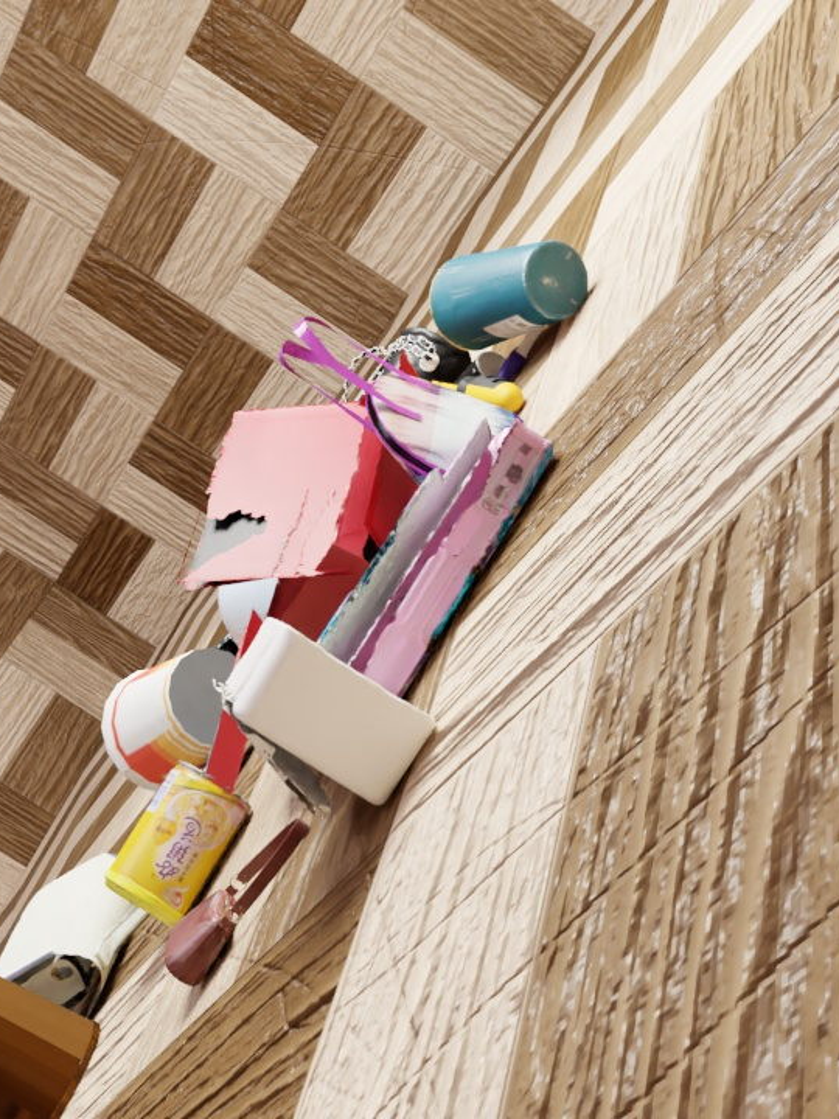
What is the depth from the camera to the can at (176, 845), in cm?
104.3
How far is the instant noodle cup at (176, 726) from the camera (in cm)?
134.0
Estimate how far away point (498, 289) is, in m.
1.06
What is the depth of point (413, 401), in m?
0.93
